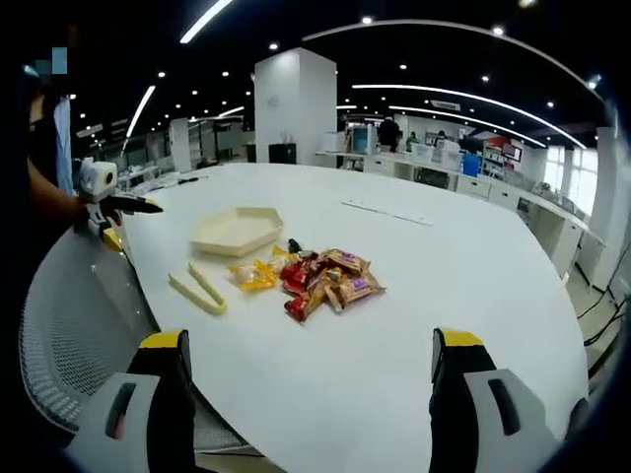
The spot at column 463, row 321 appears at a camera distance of 214 mm.
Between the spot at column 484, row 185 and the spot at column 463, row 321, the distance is 2304 mm.
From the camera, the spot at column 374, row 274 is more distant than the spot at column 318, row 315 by 74 mm.
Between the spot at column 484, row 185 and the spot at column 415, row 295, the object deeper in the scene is the spot at column 484, row 185.
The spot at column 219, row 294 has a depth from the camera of 273 mm.
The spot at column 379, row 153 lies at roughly 2668 mm from the camera.
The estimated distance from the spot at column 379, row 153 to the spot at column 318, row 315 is 2925 mm.
